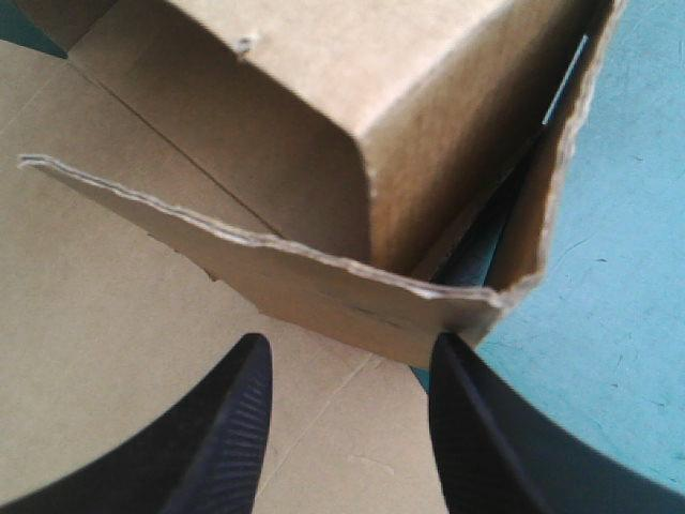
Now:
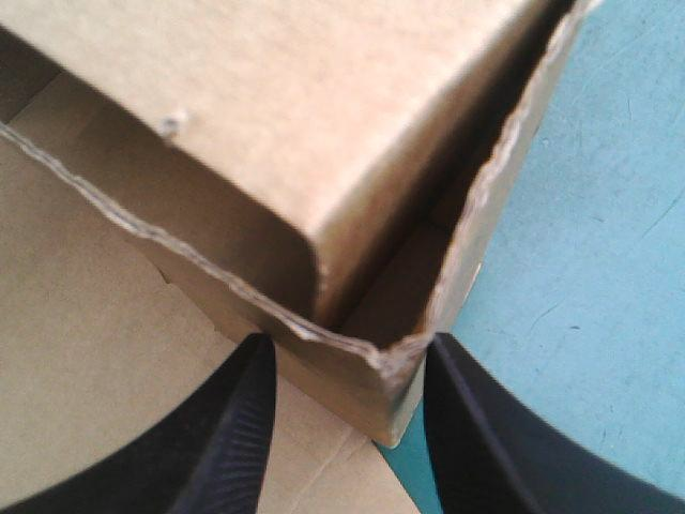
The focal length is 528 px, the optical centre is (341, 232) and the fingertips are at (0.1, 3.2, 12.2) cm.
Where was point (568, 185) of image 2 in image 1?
[610, 124]
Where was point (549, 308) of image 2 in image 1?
[578, 241]
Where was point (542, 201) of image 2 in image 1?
[581, 139]
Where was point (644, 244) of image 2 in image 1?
[681, 184]
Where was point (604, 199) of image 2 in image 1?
[644, 139]
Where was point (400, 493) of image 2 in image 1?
[423, 397]
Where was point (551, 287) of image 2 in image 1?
[583, 222]
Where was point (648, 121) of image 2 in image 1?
out of view
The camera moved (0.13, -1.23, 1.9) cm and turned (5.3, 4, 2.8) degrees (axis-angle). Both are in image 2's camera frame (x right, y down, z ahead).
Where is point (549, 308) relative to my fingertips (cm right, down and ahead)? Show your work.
Same point in image 1: (578, 241)
Lens distortion: small
Without the rotation = (578, 241) rotated by (-5.3, -4, -2.8) degrees = (537, 279)
Shift in y = 279 - 308 = -29 px
Pixels from centre = 279 - 232 = 47 px
Depth = (focal length × move down - pixels from centre × move ahead) / shift = (528 × (-1.23) - 47 × 1.9) / (-29) = (-649.44 - 89.3) / (-29) = -738.74 / (-29) = 25.5 cm
Right of the camera = (x - centre x) × depth / focal length = (549 - 341) × 25.5 / 528 = 10.0 cm
Down from the camera = (y - centre y) × depth / focal length = (308 - 232) × 25.5 / 528 = 3.7 cm
From the fingertips = (right, down, depth) - fingertips = (10.0, 3.7, 25.5) - (0.1, 3.2, 12.2) = (9.9, 0.5, 13.3) cm
If I closed now, would that point be between the fingertips? no
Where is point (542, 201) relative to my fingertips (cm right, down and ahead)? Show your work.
Same point in image 1: (581, 139)
Lens distortion: small
Without the rotation = (581, 139) rotated by (-5.3, -4, -2.8) degrees = (532, 180)
Shift in y = 180 - 201 = -21 px
Pixels from centre = 180 - 232 = -52 px
Depth = (focal length × move down - pixels from centre × move ahead) / shift = (528 × (-1.23) - (-52) × 1.9) / (-21) = (-649.44 - (-98.8)) / (-21) = -550.64 / (-21) = 26.2 cm
Right of the camera = (x - centre x) × depth / focal length = (542 - 341) × 26.2 / 528 = 10.0 cm
Down from the camera = (y - centre y) × depth / focal length = (201 - 232) × 26.2 / 528 = -1.5 cm
From the fingertips = (right, down, depth) - fingertips = (10.0, -1.5, 26.2) - (0.1, 3.2, 12.2) = (9.9, -4.7, 14.0) cm
If I closed now, would that point be between the fingertips? no
